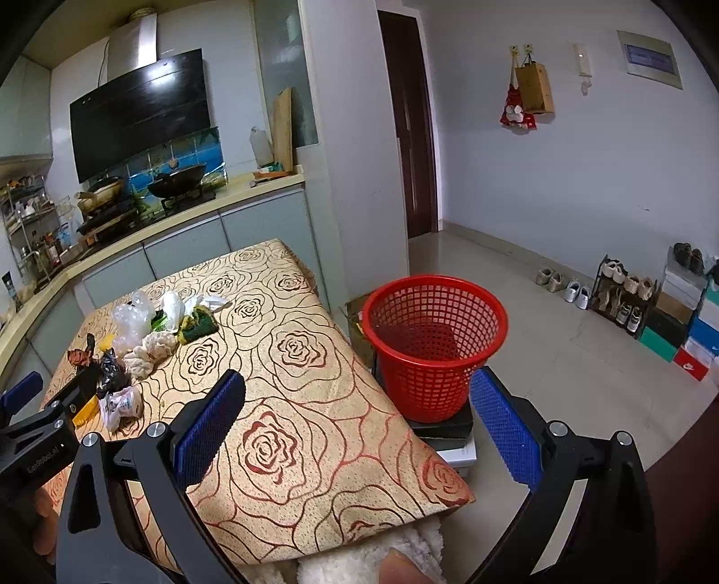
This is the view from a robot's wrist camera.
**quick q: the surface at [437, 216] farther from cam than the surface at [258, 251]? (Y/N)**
Y.

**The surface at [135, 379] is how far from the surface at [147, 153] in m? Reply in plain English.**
The distance is about 1.458 metres.

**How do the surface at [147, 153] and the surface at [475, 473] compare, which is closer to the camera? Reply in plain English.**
It's the surface at [475, 473].

